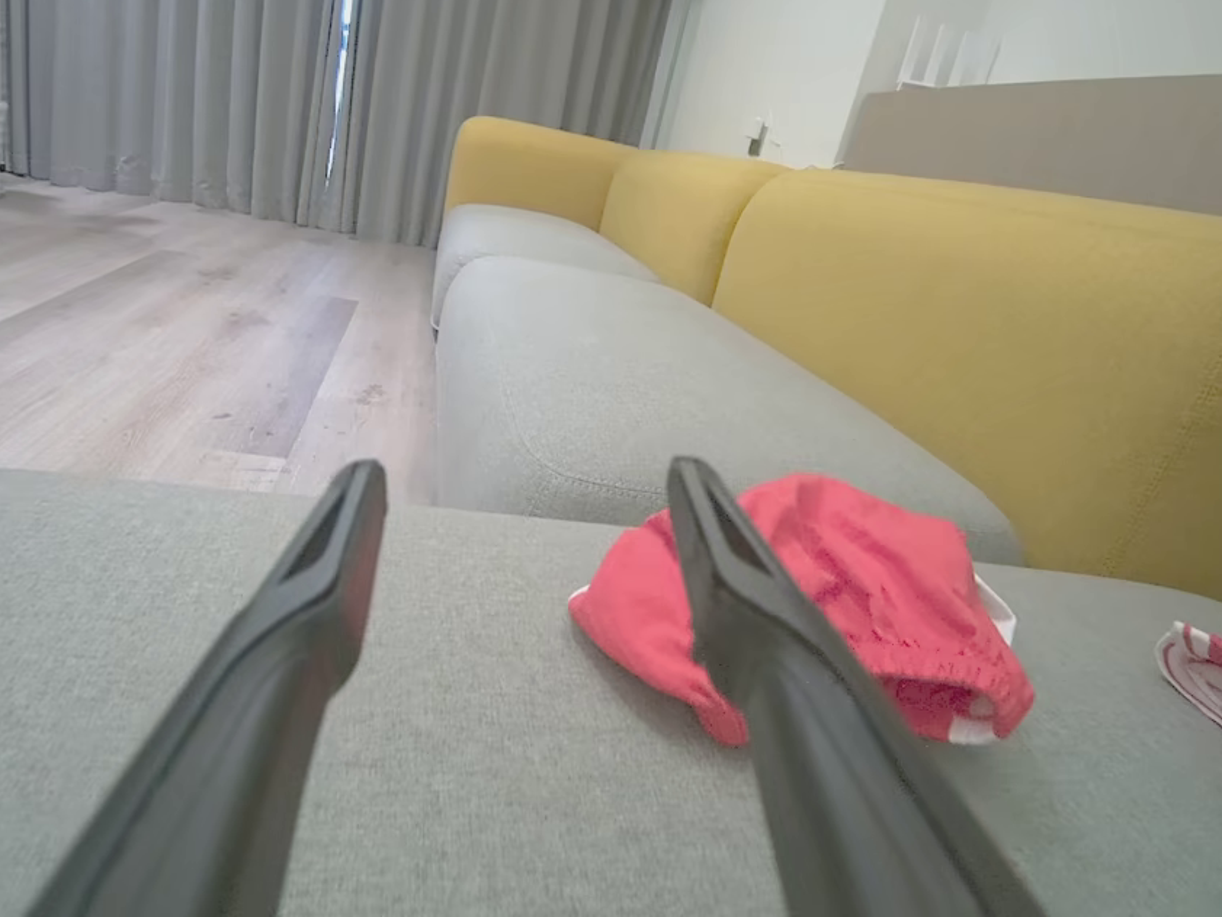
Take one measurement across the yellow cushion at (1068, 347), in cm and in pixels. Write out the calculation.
Actual span ≈ 40.4 cm
Endpoints: (1024, 544), (1101, 202)
Span in the image = √((1101 − 1024)² + (544 − 202)²) = 351 px
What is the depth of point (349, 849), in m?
0.21
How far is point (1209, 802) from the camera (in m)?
0.30
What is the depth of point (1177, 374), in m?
0.65
